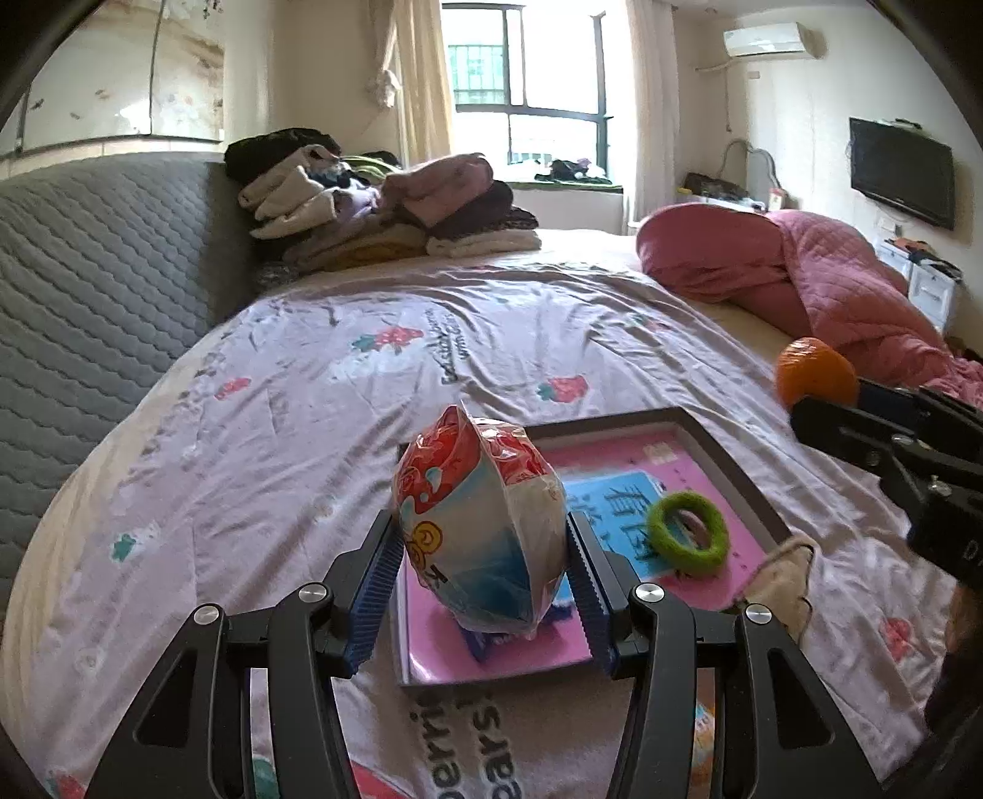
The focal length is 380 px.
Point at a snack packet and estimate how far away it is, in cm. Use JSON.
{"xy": [479, 500], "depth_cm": 9.2}
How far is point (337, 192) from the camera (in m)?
1.016
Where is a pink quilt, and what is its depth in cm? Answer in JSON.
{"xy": [779, 265], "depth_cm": 63.5}
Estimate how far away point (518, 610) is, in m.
0.089
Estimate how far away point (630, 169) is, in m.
2.342
